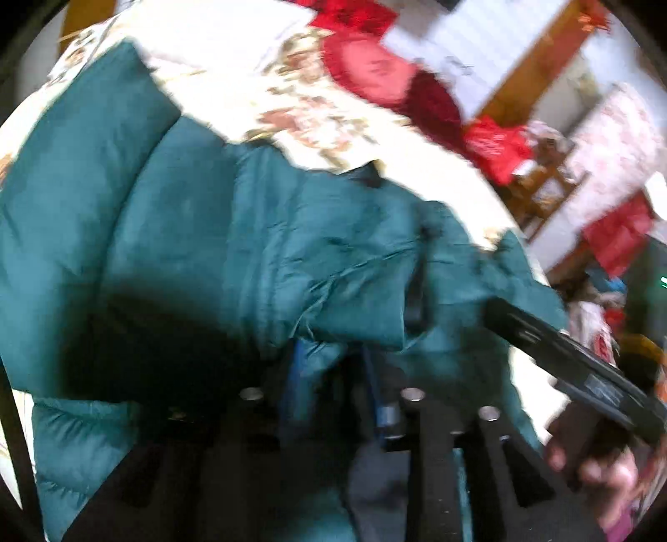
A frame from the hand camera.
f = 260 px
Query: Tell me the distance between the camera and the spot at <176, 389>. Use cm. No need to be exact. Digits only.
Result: 11
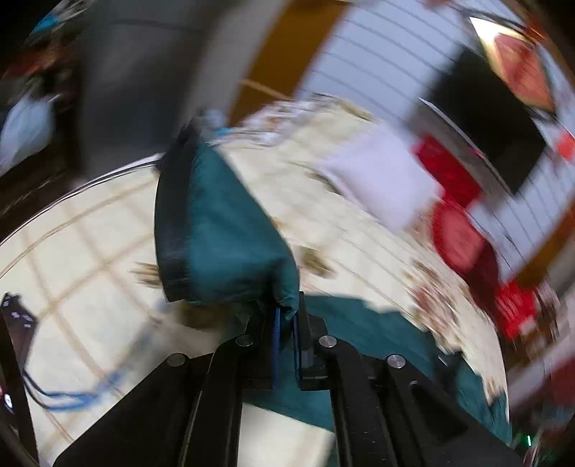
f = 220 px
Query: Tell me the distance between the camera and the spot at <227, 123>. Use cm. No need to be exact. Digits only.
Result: 115
